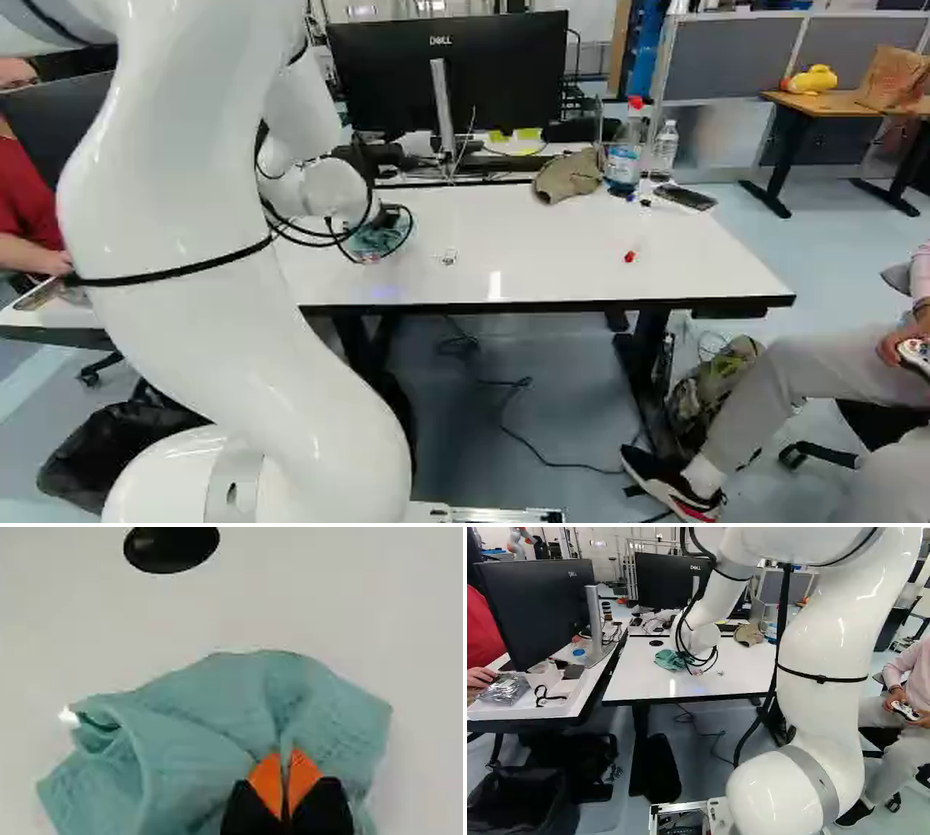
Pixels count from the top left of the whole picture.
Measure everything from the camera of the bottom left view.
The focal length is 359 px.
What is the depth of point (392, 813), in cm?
20.6
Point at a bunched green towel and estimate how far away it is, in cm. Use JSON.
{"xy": [223, 725], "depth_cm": 19.9}
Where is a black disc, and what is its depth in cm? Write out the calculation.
Location: (169, 542)
Opposite edges: (124, 543), (219, 543)
Span in the image = 219 - 124 = 95 px
Actual span: about 8.8 cm
Depth = focal length * actual span / span in the image = 359 * 8.8 / 95 = 33.3 cm
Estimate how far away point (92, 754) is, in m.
0.206
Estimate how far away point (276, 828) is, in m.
0.134
